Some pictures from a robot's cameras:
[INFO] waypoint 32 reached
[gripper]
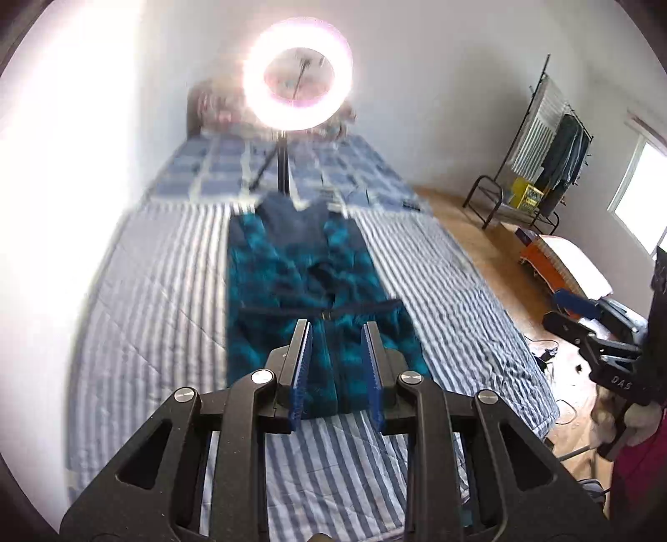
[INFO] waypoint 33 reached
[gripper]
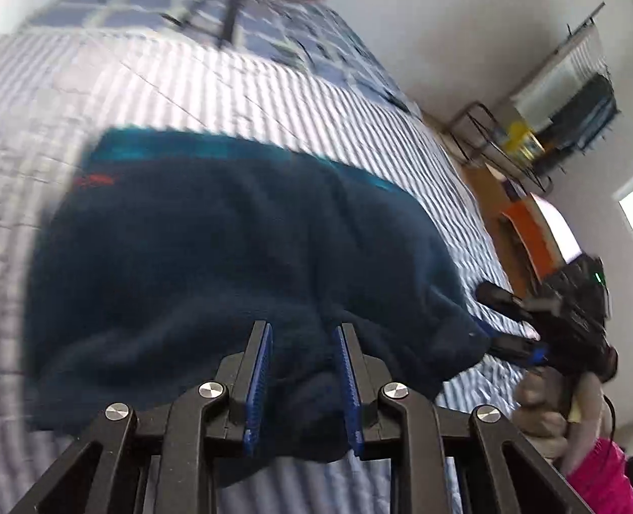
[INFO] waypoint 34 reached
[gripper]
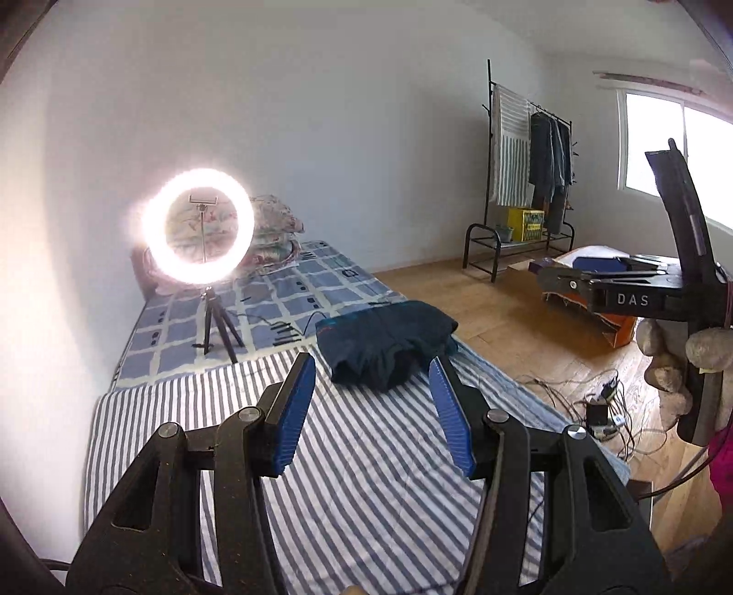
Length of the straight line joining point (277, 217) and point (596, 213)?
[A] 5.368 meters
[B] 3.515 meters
B
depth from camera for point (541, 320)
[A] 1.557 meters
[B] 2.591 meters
A
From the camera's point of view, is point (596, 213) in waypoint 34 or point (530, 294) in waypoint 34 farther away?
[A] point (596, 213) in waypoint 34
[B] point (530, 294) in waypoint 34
A
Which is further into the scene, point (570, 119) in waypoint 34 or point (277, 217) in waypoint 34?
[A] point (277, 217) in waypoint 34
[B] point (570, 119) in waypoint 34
B
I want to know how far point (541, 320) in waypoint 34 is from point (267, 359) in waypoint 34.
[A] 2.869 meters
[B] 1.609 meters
B
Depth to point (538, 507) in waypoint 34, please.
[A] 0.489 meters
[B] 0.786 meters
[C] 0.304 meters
C
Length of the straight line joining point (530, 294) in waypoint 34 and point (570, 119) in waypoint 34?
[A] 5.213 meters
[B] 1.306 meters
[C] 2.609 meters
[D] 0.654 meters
C
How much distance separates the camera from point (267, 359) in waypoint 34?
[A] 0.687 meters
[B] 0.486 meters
A
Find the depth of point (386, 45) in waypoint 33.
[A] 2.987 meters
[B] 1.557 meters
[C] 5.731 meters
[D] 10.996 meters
B
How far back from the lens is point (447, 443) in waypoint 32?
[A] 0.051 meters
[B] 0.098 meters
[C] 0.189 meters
A
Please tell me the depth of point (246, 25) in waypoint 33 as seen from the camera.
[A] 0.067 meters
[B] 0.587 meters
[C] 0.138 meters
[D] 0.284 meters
B
